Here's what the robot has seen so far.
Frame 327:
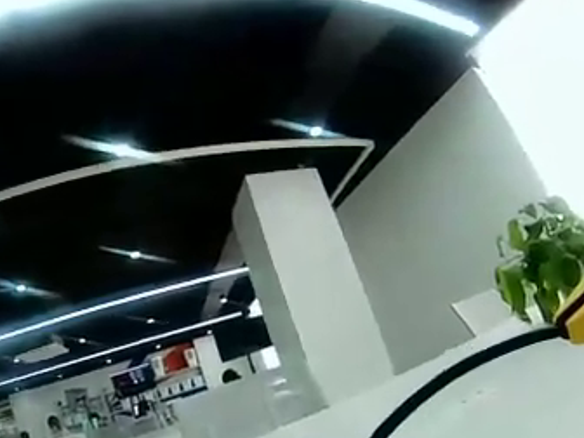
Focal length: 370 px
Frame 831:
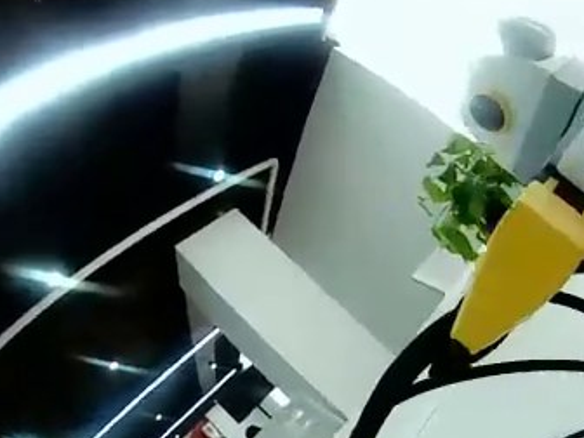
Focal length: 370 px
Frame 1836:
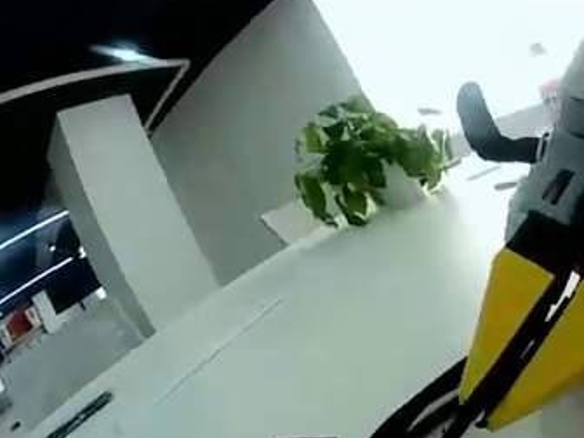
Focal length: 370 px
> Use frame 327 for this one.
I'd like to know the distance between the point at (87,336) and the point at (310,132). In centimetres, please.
Around 435 centimeters.
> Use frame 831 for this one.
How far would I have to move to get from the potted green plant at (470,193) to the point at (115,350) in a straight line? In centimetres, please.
Somewhere around 406 centimeters.
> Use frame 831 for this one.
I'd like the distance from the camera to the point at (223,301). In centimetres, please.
It's 295 centimeters away.
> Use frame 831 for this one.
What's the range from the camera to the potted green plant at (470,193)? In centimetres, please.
Depth: 84 centimeters.
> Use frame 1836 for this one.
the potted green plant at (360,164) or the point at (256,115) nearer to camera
The potted green plant at (360,164) is closest.
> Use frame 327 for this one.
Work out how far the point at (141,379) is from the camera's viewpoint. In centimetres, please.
Depth: 437 centimeters.
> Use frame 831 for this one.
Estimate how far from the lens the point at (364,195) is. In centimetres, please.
Close to 326 centimeters.
